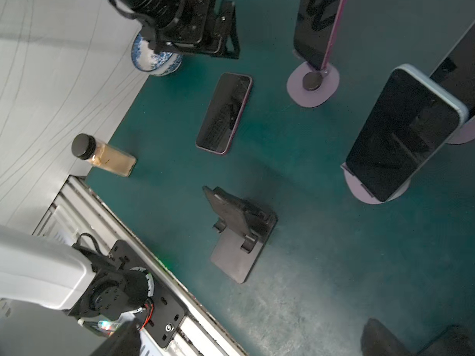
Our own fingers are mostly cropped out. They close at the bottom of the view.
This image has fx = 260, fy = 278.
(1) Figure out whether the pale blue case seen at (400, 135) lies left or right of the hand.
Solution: right
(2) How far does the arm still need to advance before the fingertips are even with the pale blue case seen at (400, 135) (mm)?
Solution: 187 millimetres
